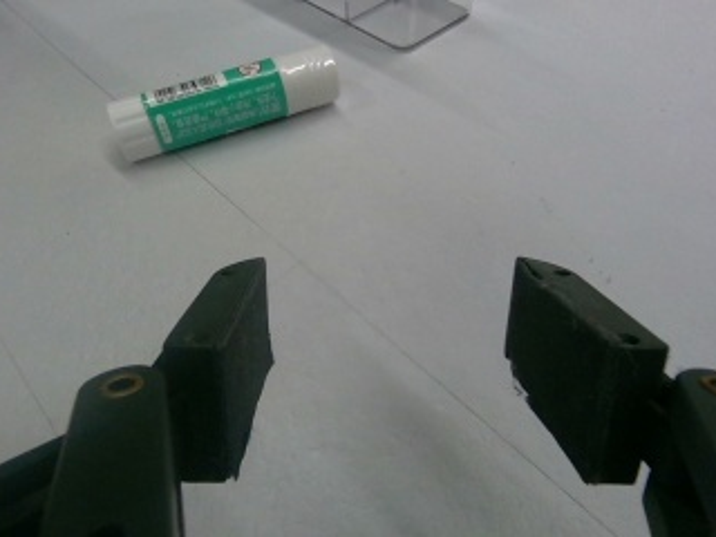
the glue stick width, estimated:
24 mm
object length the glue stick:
95 mm
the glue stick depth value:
204 mm
